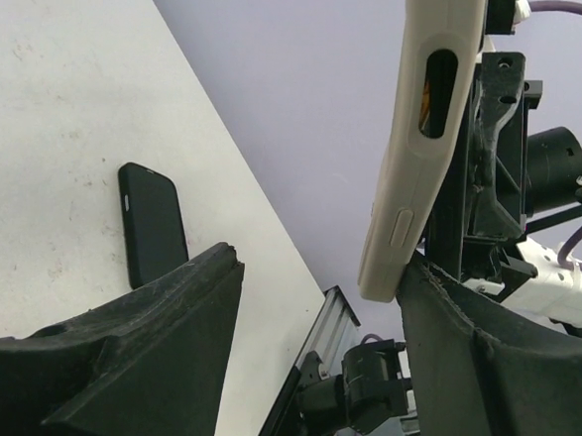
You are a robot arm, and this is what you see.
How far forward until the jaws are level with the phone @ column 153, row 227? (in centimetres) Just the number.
18
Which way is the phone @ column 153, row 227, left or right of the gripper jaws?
left
